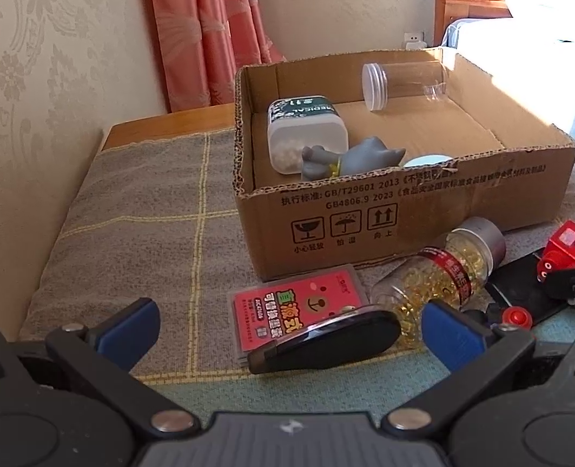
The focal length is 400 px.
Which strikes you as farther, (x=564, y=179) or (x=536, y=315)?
(x=564, y=179)

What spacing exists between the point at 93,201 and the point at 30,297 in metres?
0.119

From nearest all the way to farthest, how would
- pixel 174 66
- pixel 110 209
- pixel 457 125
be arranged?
pixel 110 209
pixel 457 125
pixel 174 66

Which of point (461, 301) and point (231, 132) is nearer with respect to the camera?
point (461, 301)

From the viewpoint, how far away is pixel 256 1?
100.0 cm

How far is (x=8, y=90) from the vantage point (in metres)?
0.269

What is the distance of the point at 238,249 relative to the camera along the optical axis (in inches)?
12.12

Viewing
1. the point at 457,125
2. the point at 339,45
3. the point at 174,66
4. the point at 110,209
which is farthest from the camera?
the point at 339,45

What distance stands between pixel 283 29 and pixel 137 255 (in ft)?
4.179

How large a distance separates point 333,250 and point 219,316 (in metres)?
0.088

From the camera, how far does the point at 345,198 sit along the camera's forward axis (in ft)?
0.780

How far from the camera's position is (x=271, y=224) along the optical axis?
0.243 meters

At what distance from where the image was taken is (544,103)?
0.801 metres

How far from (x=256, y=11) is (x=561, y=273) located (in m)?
1.071

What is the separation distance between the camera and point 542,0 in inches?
40.51

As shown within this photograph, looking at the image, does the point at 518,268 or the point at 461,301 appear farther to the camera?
the point at 518,268

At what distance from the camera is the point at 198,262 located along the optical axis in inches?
11.79

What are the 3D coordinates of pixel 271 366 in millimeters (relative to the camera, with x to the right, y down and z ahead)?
(-9, 74, 217)

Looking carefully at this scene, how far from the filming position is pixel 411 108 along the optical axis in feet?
1.400

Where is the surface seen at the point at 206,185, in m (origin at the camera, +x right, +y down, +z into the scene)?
(-0.075, -0.045, 0.370)

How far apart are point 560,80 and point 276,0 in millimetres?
971

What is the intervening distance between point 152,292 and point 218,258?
56mm

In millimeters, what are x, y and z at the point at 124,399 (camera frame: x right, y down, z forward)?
(-30, 31, 66)
